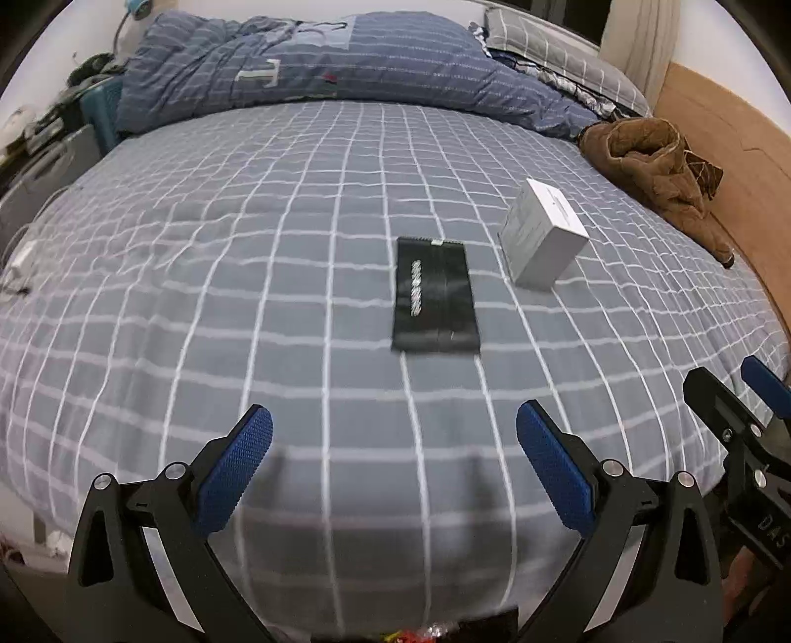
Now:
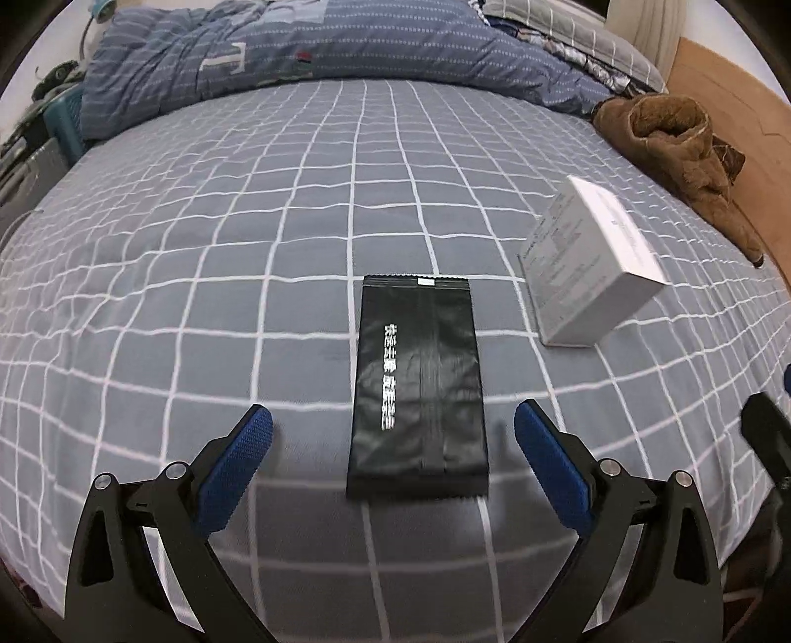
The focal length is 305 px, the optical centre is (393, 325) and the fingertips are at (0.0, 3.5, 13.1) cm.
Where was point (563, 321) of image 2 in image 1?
[523, 264]
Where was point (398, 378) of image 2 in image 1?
[421, 288]
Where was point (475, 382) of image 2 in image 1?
[469, 294]
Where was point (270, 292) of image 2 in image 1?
[337, 241]
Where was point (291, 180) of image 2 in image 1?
[337, 178]
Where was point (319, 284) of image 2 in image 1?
[367, 240]
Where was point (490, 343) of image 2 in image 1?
[478, 278]
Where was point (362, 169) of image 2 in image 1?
[389, 175]
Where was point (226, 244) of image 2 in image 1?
[299, 213]
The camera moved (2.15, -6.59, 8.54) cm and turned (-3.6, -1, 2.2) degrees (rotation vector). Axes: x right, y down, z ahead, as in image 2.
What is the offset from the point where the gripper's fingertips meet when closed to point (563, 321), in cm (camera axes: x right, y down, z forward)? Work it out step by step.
In image 1: (523, 264)
Lens distortion: too large to triangulate
Estimated depth ≈ 13.7 cm
Right of the camera ≈ 8.6 cm
Down from the camera ≈ -0.2 cm
From the fingertips = (right, down, depth) − fingertips = (8.6, -0.2, 13.7) − (0.0, 3.5, 13.1) = (8.6, -3.7, 0.6) cm
If I closed now, would that point be between the fingertips? no
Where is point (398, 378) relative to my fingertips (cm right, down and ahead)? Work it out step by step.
In image 1: (421, 288)
Lens distortion: small
With the camera's turn undone = (421, 288) rotated by (3.6, 1, -2.2) degrees = (425, 267)
Parallax in y = 267 − 378 = -111 px
Pixels from centre = 267 − 325 = -58 px
Depth = (focal length × move down − pixels from centre × move ahead) ÷ parallax = (305 × (-6.59) − (-58) × 8.54) ÷ (-111) = (-2009.95 − (-495.32)) ÷ (-111) = -1514.63 ÷ (-111) = 13.6 cm
Right of the camera = (x − centre x) × depth ÷ focal length = (398 − 393) × 13.6 ÷ 305 = 0.2 cm
Down from the camera = (y − centre y) × depth ÷ focal length = (378 − 325) × 13.6 ÷ 305 = 2.4 cm
From the fingertips = (right, down, depth) − fingertips = (0.2, 2.4, 13.6) − (0.0, 3.5, 13.1) = (0.2, -1.1, 0.5) cm
If I closed now, would that point be between the fingertips? maybe
